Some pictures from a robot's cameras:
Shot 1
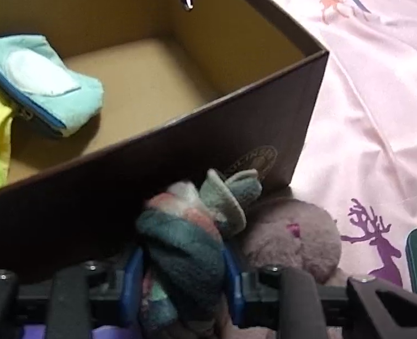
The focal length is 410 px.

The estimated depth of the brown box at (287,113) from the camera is 0.20 meters.
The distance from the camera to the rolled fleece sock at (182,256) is 0.12 meters.
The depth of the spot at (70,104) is 0.27 meters.
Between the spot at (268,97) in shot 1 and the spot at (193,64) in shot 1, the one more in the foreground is the spot at (268,97) in shot 1.
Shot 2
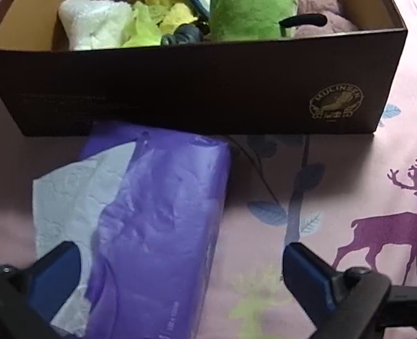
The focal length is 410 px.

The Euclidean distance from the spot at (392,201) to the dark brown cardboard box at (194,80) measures 0.18 meters.
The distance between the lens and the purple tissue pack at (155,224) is 0.23 meters.
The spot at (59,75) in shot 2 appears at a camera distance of 0.27 meters.
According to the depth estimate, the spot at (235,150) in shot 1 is 0.20 meters from the camera.
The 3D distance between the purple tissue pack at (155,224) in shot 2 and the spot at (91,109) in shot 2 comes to 0.13 meters.
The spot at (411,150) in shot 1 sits 0.30 meters from the camera.
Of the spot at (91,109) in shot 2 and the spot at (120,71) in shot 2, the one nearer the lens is the spot at (120,71) in shot 2.
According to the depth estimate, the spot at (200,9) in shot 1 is 0.31 meters from the camera.
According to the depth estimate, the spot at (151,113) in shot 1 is 0.31 meters from the camera.
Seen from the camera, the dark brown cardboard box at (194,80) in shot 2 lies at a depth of 0.28 meters.
